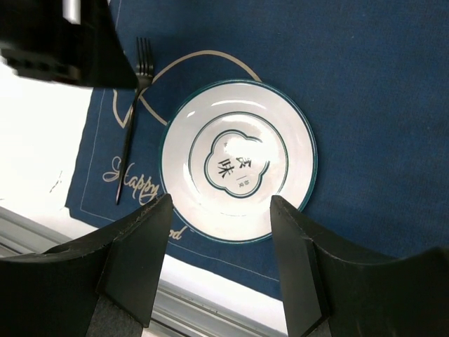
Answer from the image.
teleop check: sideways distance from claw to the white plate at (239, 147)? Use a full sentence.
Relative to the jaws, the side-to-side position of the white plate is 1.5 cm right.
In 3D, how far are the fingertips from the placemat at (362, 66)? Tell me briefly.
Distance from the fingertips to the placemat: 22.3 cm.
Say how far the tool tip is from the dark fork. Use a full sentence.
The distance separating the dark fork from the fingertips is 27.1 cm.
The white plate: how far in front of the fingers, along the direction the hand points? Use a full sentence.
The along-axis distance from the fingertips to the white plate works out to 13.7 cm.
